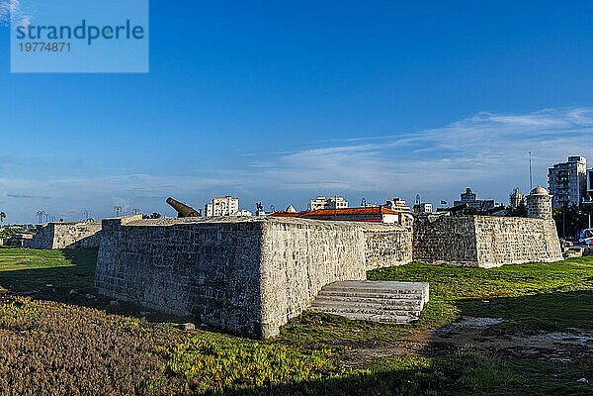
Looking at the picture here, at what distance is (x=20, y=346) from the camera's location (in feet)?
26.2

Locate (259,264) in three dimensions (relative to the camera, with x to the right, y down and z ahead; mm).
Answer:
(-839, 1510, 9953)

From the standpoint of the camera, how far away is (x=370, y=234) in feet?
67.8

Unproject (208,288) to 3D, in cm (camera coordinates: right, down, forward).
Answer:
(-217, 222, 1080)

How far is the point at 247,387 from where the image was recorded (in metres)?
6.69

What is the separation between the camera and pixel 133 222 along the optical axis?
15.4 m

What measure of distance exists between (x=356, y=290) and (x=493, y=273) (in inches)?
419

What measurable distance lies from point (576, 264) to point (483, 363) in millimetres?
22439

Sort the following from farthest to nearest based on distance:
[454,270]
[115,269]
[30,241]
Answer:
[30,241], [454,270], [115,269]

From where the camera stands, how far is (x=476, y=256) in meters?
23.3

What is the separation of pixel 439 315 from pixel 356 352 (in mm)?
4135

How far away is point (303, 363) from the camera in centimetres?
782

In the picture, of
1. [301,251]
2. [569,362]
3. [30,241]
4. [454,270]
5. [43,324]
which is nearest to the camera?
[569,362]

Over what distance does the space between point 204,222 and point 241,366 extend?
5036 millimetres

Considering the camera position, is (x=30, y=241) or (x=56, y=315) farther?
(x=30, y=241)

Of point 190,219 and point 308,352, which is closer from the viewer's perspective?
point 308,352

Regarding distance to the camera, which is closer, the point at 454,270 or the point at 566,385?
the point at 566,385

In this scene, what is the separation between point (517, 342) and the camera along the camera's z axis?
31.7 feet

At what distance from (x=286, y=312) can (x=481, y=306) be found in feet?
21.1

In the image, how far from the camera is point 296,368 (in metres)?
7.50

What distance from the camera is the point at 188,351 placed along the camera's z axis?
8.12m

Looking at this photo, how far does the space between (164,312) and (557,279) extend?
16525mm

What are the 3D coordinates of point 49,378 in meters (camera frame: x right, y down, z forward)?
(-3.71, 2.72, 6.62)
